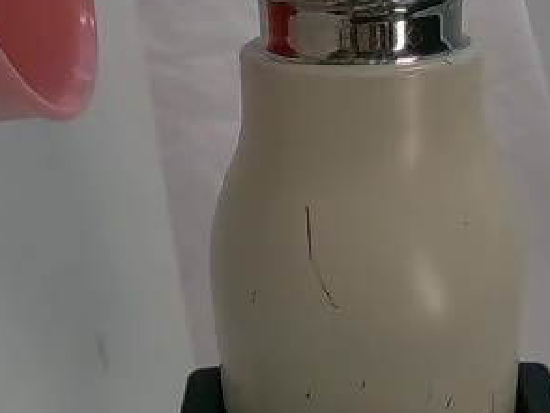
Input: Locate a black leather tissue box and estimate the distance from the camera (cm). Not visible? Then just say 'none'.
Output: none
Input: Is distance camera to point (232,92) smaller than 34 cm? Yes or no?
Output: No.
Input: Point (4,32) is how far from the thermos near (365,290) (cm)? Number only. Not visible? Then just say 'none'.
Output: 10.0
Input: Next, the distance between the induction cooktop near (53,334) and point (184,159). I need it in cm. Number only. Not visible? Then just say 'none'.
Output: none
